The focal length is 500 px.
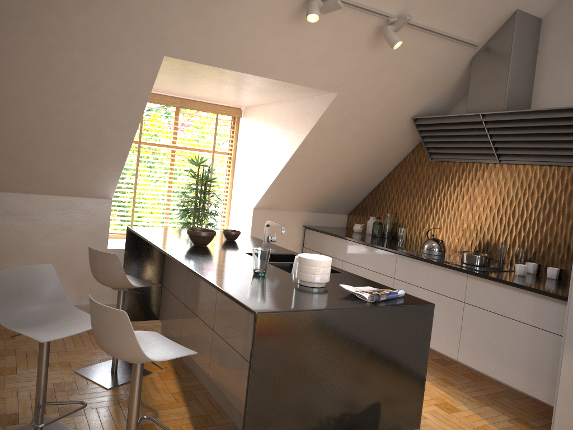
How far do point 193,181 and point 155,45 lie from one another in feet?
8.28

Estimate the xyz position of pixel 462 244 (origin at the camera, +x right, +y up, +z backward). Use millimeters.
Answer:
(1575, -456, -4437)

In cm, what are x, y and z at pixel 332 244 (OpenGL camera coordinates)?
(48, -53, -513)

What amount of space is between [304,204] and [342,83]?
1800 millimetres

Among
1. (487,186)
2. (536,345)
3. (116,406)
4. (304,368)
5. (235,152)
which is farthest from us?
(235,152)

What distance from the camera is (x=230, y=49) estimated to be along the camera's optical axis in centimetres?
346

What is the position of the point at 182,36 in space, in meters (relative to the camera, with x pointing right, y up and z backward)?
(-0.69, 1.04, -3.28)

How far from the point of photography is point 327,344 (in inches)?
85.3

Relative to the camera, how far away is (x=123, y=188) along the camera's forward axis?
5.28m

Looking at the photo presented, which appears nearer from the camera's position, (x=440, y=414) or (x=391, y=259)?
(x=440, y=414)

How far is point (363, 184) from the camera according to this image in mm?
5422

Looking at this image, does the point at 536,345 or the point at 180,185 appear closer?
the point at 536,345

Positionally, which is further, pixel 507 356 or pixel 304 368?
pixel 507 356

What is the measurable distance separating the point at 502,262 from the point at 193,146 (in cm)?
342

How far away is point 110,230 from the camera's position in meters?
5.24

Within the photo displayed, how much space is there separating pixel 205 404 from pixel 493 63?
3289 mm

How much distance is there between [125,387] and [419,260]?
95.3 inches

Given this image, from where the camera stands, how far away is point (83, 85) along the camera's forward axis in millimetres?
3427

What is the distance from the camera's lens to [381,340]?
232cm

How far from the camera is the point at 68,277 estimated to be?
14.6ft

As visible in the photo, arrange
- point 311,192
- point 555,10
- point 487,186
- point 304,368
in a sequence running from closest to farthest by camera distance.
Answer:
point 304,368 → point 555,10 → point 487,186 → point 311,192

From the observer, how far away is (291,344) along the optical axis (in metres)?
2.07

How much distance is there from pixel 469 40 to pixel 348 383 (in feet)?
9.60
